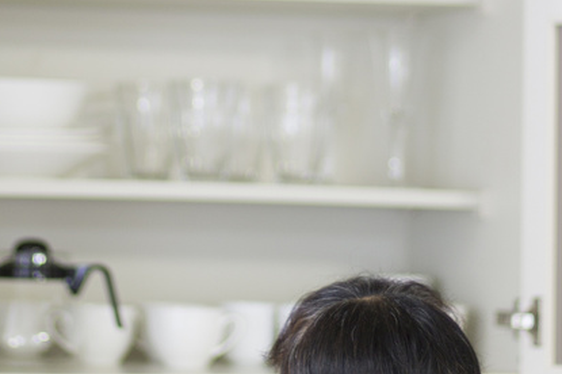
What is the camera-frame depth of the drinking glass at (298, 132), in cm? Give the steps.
Edge pixels: (302, 81), (302, 182)
True size across the line of sight ~ 14.9 cm
Size in pixels = 182 - 81 = 101 px
Focal length ~ 1930 px
Distance = focal length * true size / size in pixels = 1930 * 14.9 / 101 = 284.7 cm
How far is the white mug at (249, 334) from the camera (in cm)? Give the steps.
Edge pixels: (249, 300), (249, 369)
True size across the line of sight ~ 9.9 cm
Size in pixels = 369 - 300 = 69 px
Distance = focal length * true size / size in pixels = 1930 * 9.9 / 69 = 276.9 cm
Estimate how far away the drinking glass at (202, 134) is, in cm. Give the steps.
Edge pixels: (201, 77), (201, 179)
True size across the line of sight ~ 14.6 cm
Size in pixels = 179 - 77 = 102 px
Distance = focal length * true size / size in pixels = 1930 * 14.6 / 102 = 276.3 cm
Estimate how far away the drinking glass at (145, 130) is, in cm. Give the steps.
Edge pixels: (142, 81), (149, 178)
True size across the line of sight ~ 14.0 cm
Size in pixels = sqrt((149 - 142)**2 + (178 - 81)**2) = 97 px
Distance = focal length * true size / size in pixels = 1930 * 14.0 / 97 = 278.6 cm
